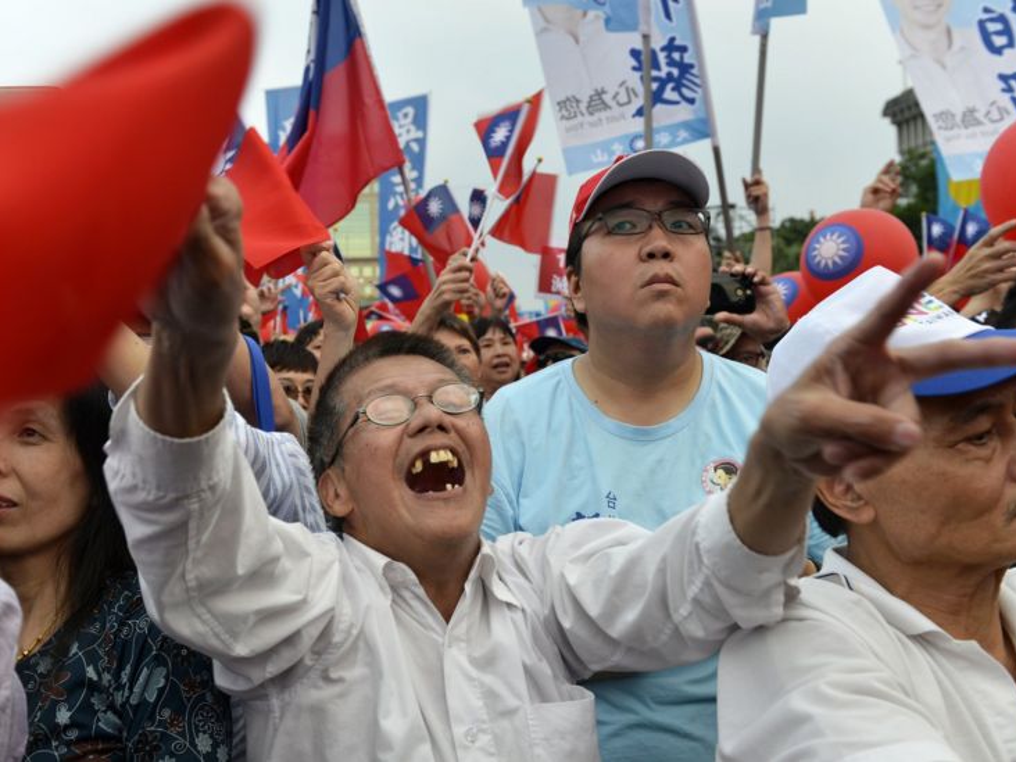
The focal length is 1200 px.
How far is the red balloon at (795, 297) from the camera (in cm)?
732.0
